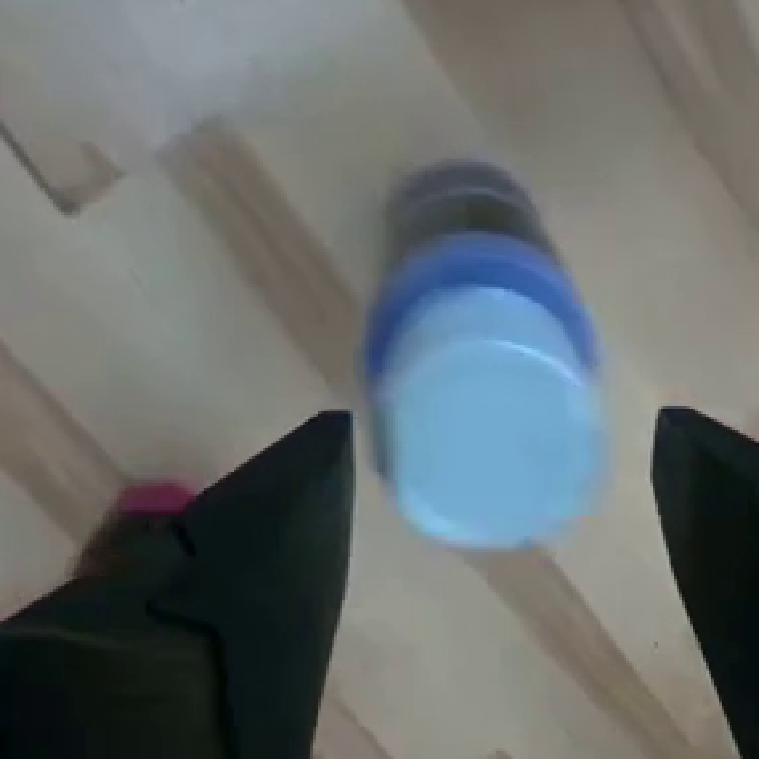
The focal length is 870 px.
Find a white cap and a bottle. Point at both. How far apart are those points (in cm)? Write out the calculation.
White cap: pixel (489, 423), depth ~ 10.3 cm
Bottle: pixel (479, 343), depth ~ 10.0 cm
Gap in the image plane ~ 1.0 cm
Depth gap = 10.3 - 10.0 = 0.3 cm
Straight-line distance = sqrt(gap in the image plane**2 + depth gap**2) = sqrt(1.0**2 + 0.3**2) = 1.0 cm
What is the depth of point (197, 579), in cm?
6.5
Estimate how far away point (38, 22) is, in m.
0.178
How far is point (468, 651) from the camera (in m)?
0.231
